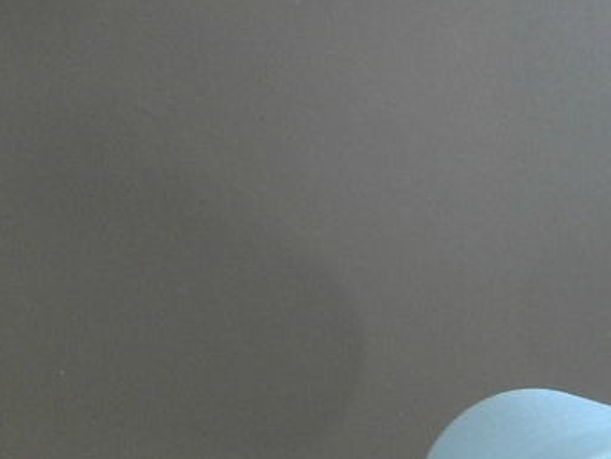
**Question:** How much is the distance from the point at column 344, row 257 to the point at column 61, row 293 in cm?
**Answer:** Around 8 cm.

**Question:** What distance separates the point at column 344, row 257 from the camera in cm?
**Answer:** Around 27 cm.

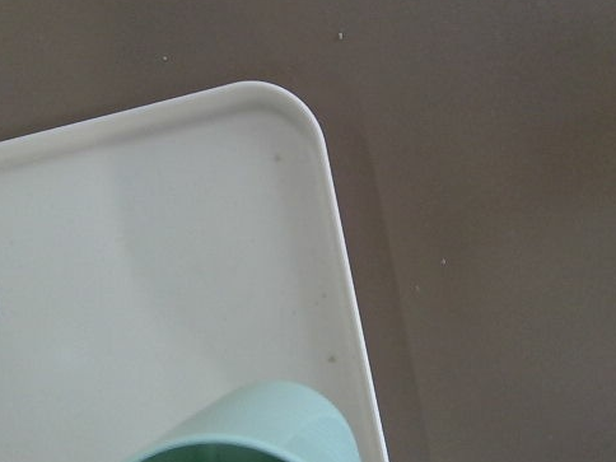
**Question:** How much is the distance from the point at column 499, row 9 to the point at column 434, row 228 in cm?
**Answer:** Around 10 cm.

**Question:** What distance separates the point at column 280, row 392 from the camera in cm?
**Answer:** Around 26 cm.

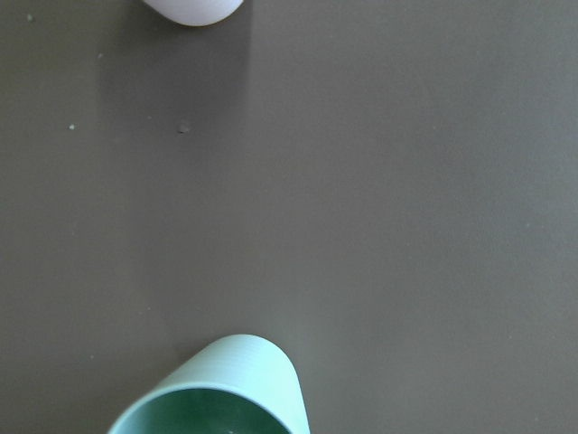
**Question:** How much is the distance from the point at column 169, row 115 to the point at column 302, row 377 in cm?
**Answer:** Around 15 cm.

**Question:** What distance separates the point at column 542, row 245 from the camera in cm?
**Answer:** Around 21 cm.

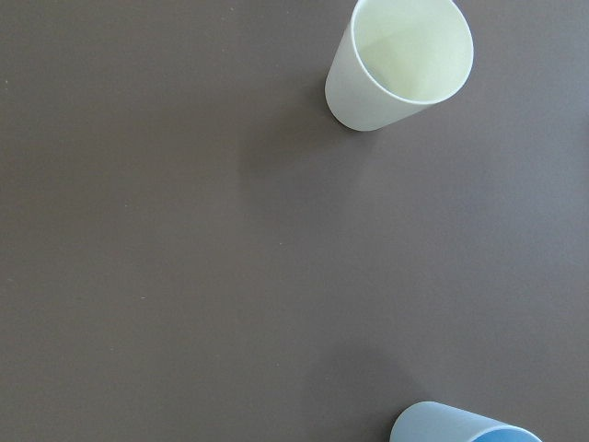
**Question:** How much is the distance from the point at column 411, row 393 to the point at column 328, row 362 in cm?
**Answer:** Around 7 cm.

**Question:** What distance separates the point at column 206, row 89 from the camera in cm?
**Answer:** Around 30 cm.

